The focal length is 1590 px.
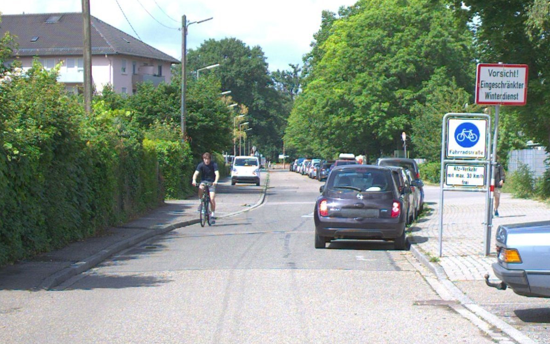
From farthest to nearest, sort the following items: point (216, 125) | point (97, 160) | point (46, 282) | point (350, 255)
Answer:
point (216, 125), point (97, 160), point (350, 255), point (46, 282)

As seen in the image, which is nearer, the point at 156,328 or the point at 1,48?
the point at 156,328

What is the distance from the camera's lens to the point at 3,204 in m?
21.1

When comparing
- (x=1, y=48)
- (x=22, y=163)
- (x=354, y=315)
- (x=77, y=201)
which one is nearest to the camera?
(x=354, y=315)

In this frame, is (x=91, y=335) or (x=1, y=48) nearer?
(x=91, y=335)

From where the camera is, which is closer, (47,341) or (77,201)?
(47,341)

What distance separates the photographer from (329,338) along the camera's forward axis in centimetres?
1422

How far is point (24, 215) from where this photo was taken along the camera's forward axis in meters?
23.1

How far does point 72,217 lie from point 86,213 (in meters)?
2.48

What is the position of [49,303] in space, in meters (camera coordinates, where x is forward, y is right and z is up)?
(17.25, -2.45, -1.42)

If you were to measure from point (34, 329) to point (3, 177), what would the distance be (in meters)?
6.76

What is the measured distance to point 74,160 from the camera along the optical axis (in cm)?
2707

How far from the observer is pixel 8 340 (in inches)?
533

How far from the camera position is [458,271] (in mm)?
21659

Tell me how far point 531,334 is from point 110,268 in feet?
32.7

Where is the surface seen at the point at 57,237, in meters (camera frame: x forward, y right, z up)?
(25.82, -3.53, -1.06)

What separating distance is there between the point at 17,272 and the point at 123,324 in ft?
20.0

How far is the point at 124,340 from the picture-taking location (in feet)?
45.2

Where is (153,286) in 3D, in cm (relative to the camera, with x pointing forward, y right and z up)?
(1948, -149, -140)

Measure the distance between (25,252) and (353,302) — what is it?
6.42 m

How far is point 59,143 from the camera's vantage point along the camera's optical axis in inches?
978

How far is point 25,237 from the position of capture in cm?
2286

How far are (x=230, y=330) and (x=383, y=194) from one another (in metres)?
13.7
